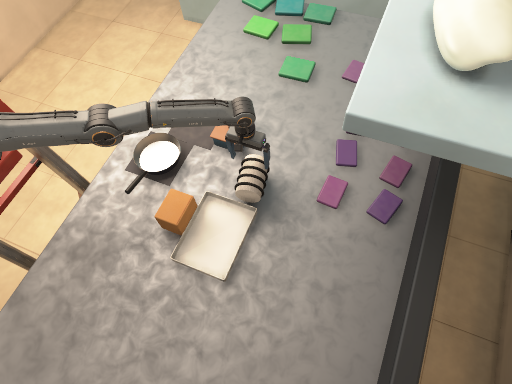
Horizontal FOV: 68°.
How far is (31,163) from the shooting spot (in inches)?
58.94

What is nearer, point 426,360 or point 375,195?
point 375,195

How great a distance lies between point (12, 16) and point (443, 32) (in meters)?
3.22

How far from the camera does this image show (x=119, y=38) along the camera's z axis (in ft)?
10.47

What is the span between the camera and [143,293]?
1335 millimetres

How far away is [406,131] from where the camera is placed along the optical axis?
3.217 ft

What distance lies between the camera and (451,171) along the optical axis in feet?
4.28

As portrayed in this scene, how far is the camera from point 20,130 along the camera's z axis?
1.06m

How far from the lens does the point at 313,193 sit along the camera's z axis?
4.877 ft

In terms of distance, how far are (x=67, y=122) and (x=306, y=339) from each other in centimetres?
99.0

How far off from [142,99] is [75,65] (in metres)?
0.73

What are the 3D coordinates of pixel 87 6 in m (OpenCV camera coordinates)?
(-1.535, -1.690, 3.431)

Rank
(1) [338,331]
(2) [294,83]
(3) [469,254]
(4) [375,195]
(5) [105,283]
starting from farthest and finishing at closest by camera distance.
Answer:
(3) [469,254] → (2) [294,83] → (4) [375,195] → (5) [105,283] → (1) [338,331]

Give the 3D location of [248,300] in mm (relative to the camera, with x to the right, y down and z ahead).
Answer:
(-26, 375, 1301)

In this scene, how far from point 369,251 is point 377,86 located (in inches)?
23.61

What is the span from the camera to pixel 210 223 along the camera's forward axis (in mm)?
1447

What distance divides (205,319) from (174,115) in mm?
683

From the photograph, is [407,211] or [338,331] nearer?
[338,331]

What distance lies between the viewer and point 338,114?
5.475 ft

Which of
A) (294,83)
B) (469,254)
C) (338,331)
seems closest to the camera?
(338,331)

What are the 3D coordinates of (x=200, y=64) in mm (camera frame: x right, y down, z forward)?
(-276, -634, 1873)

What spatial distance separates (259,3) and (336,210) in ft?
4.17

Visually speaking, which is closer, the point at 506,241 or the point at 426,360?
the point at 426,360
